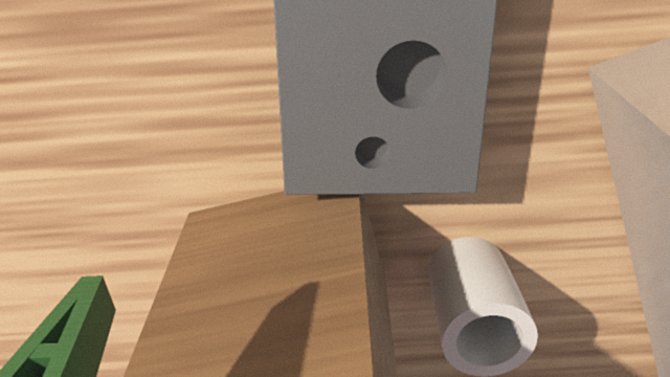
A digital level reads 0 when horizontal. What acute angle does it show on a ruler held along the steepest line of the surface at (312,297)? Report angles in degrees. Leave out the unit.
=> 90
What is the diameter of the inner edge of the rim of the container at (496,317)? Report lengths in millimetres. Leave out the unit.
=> 21
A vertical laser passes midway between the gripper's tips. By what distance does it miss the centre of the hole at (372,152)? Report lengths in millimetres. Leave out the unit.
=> 7
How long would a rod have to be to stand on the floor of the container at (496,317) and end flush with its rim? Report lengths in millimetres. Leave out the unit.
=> 34
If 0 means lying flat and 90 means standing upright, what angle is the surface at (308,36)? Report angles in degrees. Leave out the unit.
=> 0
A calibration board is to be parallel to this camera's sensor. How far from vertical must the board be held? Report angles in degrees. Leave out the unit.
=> 62
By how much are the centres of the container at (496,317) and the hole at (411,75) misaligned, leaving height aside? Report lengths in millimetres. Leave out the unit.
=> 88
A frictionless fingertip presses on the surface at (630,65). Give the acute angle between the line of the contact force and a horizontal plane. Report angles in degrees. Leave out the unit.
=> 0
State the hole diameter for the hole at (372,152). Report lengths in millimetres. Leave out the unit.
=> 11
